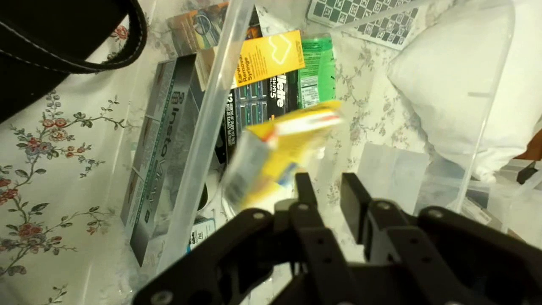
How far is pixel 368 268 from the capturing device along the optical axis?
0.094 meters

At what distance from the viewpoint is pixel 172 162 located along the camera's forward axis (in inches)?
8.26

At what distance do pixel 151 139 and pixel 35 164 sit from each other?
16.2cm

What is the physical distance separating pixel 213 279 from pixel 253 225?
0.028 meters

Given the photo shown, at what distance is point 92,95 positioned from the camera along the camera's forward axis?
0.344 metres

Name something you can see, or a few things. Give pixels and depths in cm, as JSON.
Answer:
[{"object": "green pack", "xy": [315, 67], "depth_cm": 49.8}, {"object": "long grey box", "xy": [163, 156], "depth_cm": 22.5}, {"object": "orange-yellow carton", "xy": [271, 57], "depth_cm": 40.3}]

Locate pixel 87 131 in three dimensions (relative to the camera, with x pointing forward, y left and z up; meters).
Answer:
(0.347, 0.208, 0.026)

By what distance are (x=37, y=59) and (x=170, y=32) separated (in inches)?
7.02

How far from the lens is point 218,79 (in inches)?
6.17

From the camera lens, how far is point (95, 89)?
344mm

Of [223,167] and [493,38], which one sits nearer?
[223,167]

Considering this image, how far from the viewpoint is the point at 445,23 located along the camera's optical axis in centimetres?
71.8

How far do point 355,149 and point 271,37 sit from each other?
372 mm

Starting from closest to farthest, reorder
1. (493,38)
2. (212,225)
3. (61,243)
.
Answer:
(61,243), (212,225), (493,38)

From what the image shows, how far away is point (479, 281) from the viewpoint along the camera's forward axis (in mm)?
108

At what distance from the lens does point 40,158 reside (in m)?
0.325

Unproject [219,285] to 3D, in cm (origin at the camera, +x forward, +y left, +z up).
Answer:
(8.8, 1.5, -3.7)

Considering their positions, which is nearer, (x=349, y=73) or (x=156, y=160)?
(x=156, y=160)
